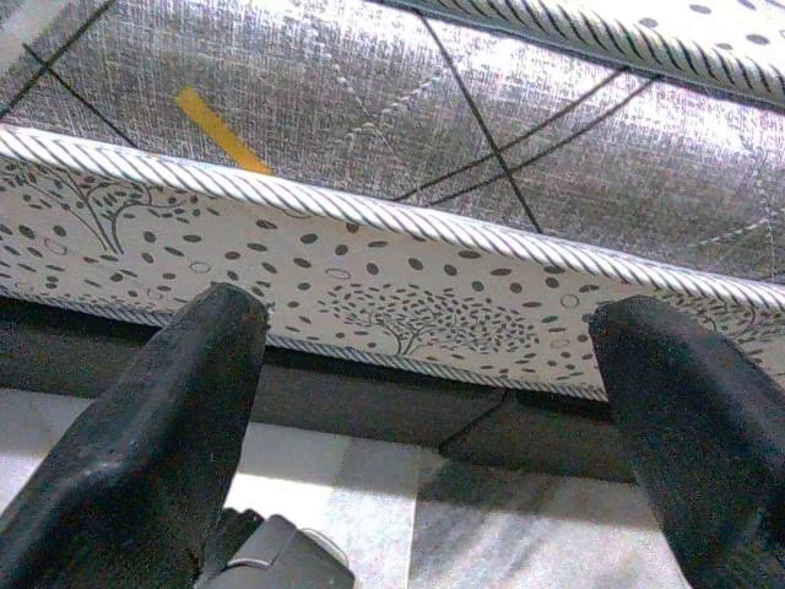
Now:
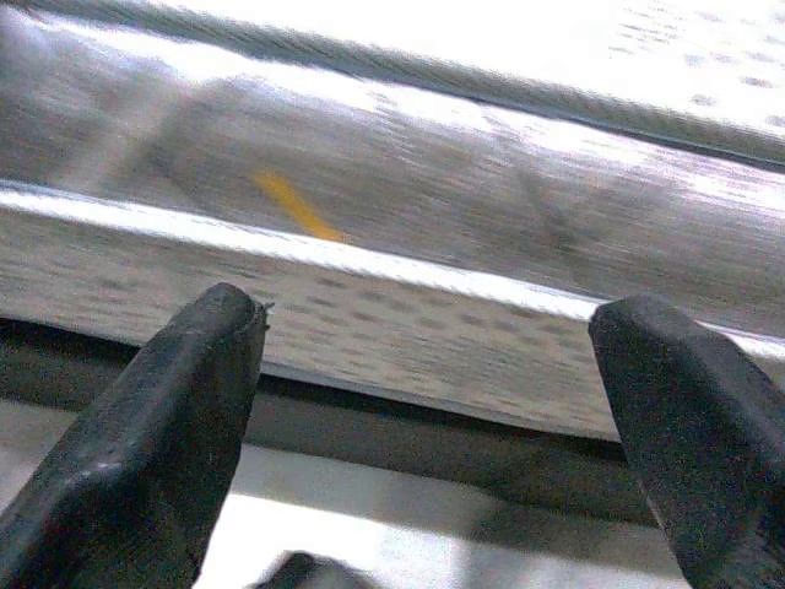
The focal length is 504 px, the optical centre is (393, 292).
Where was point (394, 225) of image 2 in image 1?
[326, 153]
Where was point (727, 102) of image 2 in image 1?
[672, 23]
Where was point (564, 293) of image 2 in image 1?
[511, 230]
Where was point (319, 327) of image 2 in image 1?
[254, 275]
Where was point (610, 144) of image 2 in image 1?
[553, 61]
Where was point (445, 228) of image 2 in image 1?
[382, 157]
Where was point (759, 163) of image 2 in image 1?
[702, 87]
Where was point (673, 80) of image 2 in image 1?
out of view
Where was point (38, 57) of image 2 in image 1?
out of view
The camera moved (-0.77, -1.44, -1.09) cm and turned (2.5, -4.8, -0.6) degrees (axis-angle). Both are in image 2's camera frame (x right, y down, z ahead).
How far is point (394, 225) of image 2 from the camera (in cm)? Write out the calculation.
Match in image 1: (326, 153)
Lens distortion: small
Without the rotation = (326, 153) rotated by (-2.5, 4.8, 0.6) degrees = (370, 177)
Shift in y = 177 - 225 = -48 px
Pixels from centre = 177 - 292 = -115 px
Depth = (focal length * move down - pixels from centre * move ahead) / shift = (504 * (-1.44) - (-115) * (-1.09)) / (-48) = (-725.76 - 125.35) / (-48) = -851.11 / (-48) = 17.7 cm
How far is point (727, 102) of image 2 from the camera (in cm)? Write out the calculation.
Match in image 1: (672, 23)
Lens distortion: small
Without the rotation = (672, 23) rotated by (-2.5, 4.8, 0.6) degrees = (726, 41)
Shift in y = 41 - 102 = -61 px
Pixels from centre = 41 - 292 = -251 px
Depth = (focal length * move down - pixels from centre * move ahead) / shift = (504 * (-1.44) - (-251) * (-1.09)) / (-61) = (-725.76 - 273.59) / (-61) = -999.35 / (-61) = 16.4 cm
